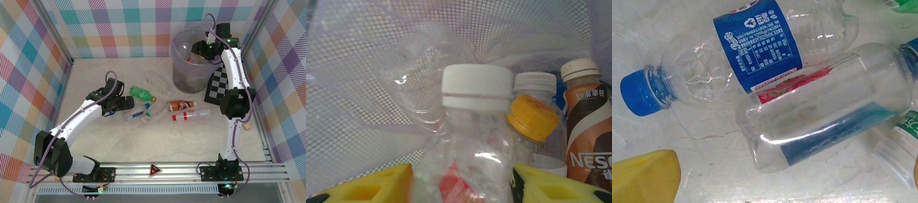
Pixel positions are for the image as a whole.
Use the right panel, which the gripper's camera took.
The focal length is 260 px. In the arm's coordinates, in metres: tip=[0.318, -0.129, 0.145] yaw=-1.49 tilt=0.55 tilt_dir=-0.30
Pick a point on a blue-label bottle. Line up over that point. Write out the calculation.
Blue-label bottle: pixel (752, 47)
Where the gripper would land: (770, 128)
Gap right in the image ≈ -0.011 m
Gap up in the image ≈ 0.049 m
Image right, in the arm's axes = (cos(yaw), sin(yaw)) = (cos(-1.49), sin(-1.49)) = (0.081, -0.997)
Image up, in the arm's axes = (-sin(yaw), cos(yaw)) = (0.997, 0.081)
Move = gap right × image right + gap up × image up = -0.011 × (0.081, -0.997) + 0.049 × (0.997, 0.081) = (0.048, 0.015) m
New position = tip + move = (0.318, -0.129) + (0.048, 0.015) = (0.366, -0.114) m
Distance to move = √(0.048² + 0.015²) = 0.050 m
Lined up before the move (within 0.02 m)? 0.050 ≥ 0.02, so no
